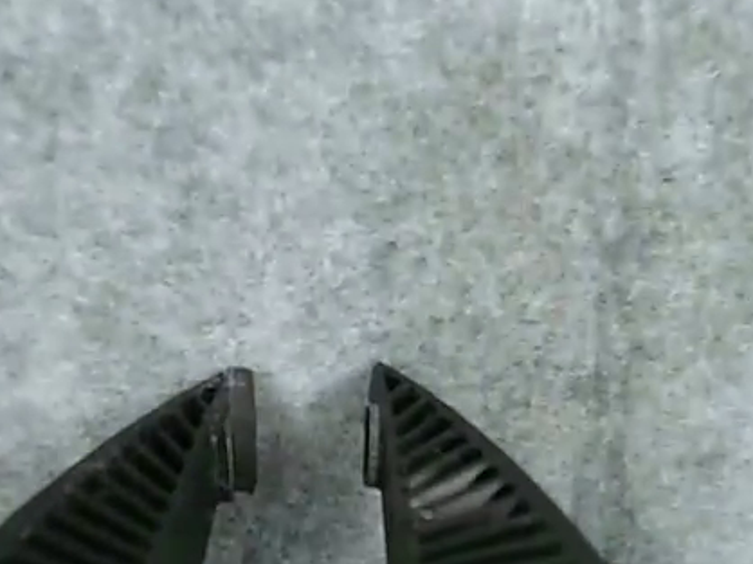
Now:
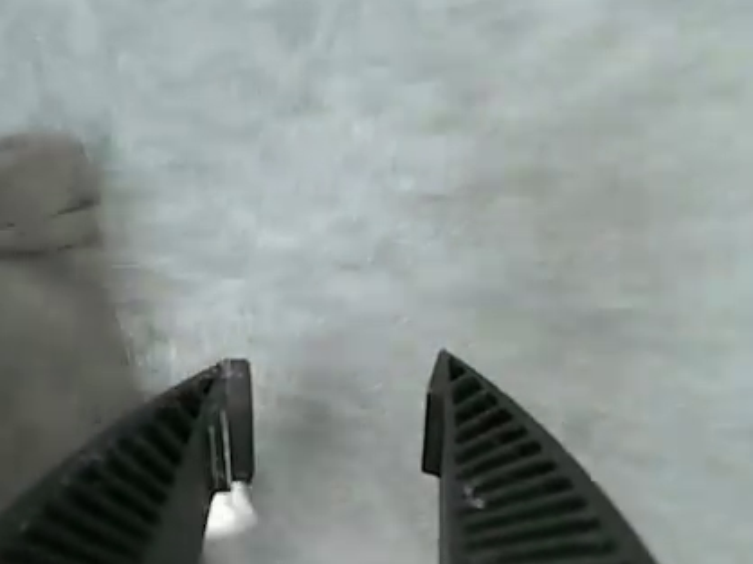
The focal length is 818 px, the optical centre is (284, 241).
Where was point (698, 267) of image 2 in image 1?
out of view
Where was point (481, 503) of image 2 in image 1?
on the gripper
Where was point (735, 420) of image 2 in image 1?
out of view
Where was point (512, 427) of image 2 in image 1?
on the gripper
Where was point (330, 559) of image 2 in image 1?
out of view
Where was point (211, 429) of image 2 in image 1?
on the gripper
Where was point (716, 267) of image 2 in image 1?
out of view
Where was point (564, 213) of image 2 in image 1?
out of view
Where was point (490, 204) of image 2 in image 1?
out of view
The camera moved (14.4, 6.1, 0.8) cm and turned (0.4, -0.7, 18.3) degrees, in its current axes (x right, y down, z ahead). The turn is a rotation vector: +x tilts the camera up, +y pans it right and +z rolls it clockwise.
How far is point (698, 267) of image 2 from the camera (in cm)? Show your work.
Same point in image 1: out of view, so can't triangulate
Depth by eye ~ 17.4 cm
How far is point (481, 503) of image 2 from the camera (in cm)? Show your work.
Same point in image 1: it moves with the camera, so can't triangulate
Depth by eye ~ 9.3 cm
